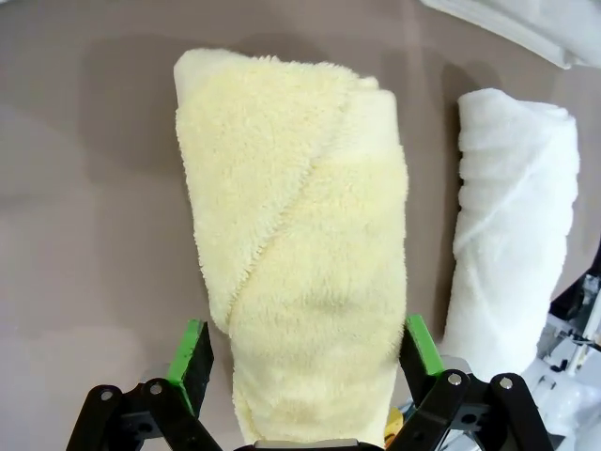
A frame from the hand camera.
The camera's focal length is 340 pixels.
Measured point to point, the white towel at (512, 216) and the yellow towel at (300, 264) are 15 centimeters apart.
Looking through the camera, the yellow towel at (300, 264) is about 11 centimeters away.
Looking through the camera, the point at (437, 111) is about 20 centimeters away.
